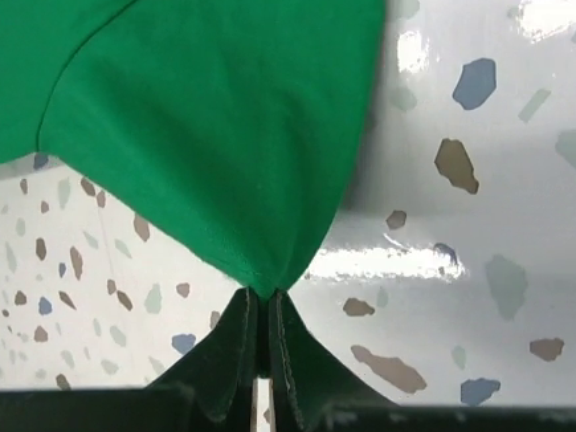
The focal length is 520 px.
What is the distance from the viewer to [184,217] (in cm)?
21.6

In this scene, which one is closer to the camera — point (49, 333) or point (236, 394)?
point (236, 394)

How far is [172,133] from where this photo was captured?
223 mm

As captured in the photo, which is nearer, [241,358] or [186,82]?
[241,358]

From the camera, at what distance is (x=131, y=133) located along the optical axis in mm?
231

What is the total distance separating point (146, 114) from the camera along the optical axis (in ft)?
0.757

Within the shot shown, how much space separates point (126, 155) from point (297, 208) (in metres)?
0.093

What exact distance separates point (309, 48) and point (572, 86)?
0.086 metres

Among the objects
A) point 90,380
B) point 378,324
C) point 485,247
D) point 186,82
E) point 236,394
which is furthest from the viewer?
point 90,380

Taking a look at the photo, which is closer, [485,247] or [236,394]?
[236,394]

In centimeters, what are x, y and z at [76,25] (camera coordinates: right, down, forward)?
(-10.7, -9.6, 26.1)

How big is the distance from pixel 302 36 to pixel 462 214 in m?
0.084

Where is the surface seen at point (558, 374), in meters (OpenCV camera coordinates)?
(0.086, 0.050, 0.165)

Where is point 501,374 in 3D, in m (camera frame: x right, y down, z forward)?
(0.072, 0.053, 0.176)

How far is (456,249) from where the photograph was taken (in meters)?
0.177

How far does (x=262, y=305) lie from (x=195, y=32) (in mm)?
139

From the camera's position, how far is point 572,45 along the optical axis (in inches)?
5.79

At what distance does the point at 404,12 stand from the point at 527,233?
0.080 metres

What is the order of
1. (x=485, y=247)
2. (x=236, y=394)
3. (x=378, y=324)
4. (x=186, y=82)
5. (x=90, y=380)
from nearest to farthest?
1. (x=236, y=394)
2. (x=485, y=247)
3. (x=378, y=324)
4. (x=186, y=82)
5. (x=90, y=380)

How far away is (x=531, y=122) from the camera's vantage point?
0.514ft

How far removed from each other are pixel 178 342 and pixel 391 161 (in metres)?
0.154

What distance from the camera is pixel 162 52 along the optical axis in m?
0.229

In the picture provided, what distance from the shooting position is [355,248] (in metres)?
0.199
